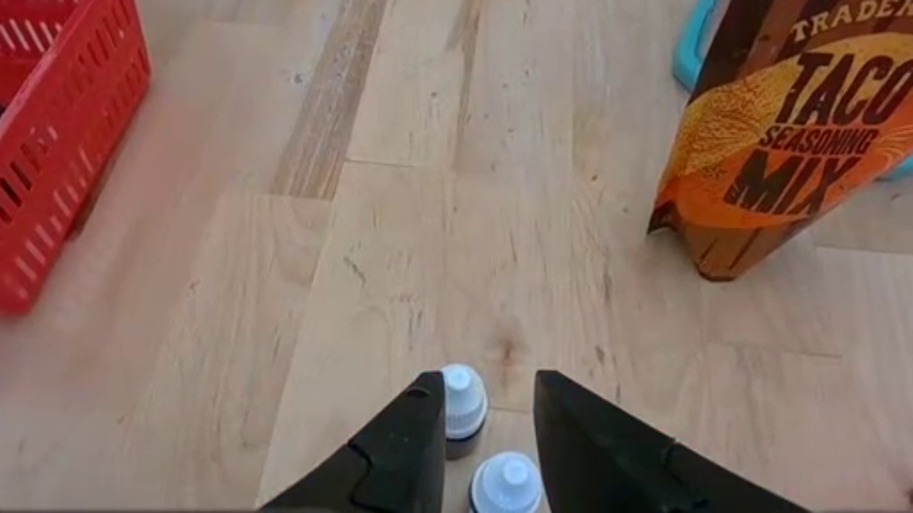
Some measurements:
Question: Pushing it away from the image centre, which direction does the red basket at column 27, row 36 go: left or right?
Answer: Left.

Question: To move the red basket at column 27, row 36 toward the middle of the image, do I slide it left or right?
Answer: Right.

